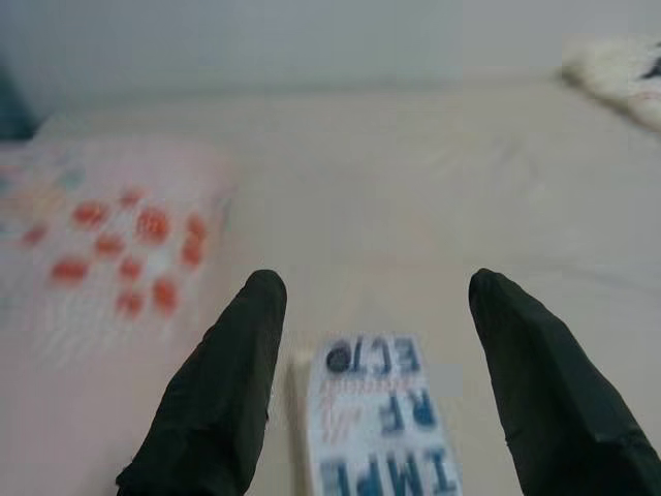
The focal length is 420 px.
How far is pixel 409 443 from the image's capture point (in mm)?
399

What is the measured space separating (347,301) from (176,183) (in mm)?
253

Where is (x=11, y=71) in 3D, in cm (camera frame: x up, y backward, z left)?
(33.9, -81.0, 62.6)

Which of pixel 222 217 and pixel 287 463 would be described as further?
pixel 222 217

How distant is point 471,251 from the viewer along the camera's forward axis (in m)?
0.599

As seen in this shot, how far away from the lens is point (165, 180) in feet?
1.634

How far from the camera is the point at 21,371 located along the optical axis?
0.300m

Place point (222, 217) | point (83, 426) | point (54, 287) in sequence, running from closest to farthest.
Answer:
point (83, 426), point (54, 287), point (222, 217)

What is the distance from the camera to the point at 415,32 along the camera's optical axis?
2.904 ft

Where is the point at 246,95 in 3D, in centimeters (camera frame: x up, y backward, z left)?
(31.9, -88.6, 18.6)

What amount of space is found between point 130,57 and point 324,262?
24.03 inches

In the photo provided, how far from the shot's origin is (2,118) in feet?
2.522

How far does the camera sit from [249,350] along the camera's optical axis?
72 mm

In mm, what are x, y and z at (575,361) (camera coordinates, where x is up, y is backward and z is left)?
(-19, -69, -40)

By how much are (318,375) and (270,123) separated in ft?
1.855

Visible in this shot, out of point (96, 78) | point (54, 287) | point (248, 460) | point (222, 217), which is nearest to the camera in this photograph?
point (248, 460)

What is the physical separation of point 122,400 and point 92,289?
0.341 ft

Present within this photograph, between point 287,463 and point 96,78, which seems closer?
point 287,463

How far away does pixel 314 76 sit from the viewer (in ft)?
2.969

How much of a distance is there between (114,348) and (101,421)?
0.185 ft

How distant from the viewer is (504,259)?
592mm

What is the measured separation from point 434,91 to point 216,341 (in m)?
0.981
